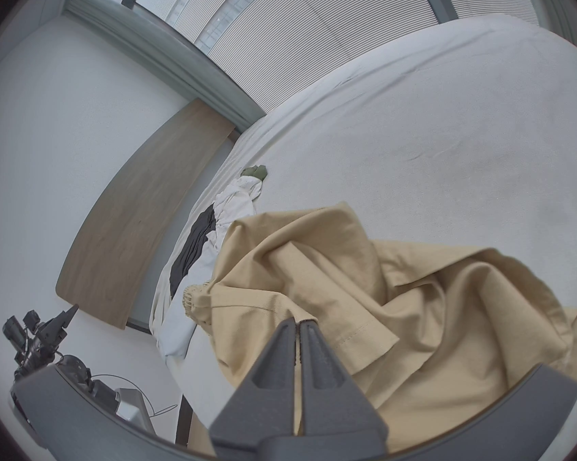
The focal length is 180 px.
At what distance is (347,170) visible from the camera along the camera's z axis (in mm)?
264

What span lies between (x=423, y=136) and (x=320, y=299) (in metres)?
0.255

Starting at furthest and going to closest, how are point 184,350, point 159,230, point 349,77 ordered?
point 159,230, point 349,77, point 184,350

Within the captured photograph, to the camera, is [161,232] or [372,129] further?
[161,232]

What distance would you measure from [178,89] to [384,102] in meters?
1.499

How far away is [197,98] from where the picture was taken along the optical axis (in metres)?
1.056

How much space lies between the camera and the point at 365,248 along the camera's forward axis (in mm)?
129

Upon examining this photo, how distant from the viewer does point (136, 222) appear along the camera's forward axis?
2.381ft

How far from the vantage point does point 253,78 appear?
1.001 meters

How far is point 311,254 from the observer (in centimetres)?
14.3

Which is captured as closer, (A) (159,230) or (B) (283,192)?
(B) (283,192)

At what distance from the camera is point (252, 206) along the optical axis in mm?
411

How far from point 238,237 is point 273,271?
8.9cm

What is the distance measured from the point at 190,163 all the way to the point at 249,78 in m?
0.745

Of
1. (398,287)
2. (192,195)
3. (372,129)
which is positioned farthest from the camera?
(192,195)

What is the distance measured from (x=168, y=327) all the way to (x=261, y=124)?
113.3 cm

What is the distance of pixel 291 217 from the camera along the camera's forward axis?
19.4 centimetres

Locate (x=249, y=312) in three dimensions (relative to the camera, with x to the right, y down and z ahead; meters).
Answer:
(-0.026, 0.055, 0.111)

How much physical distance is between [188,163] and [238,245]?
1039mm

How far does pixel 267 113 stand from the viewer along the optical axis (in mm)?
1198

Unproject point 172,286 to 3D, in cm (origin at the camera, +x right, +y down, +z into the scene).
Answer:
(-37.1, 17.8, 49.5)

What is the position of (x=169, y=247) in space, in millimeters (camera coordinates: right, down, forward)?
(-639, 93, 841)
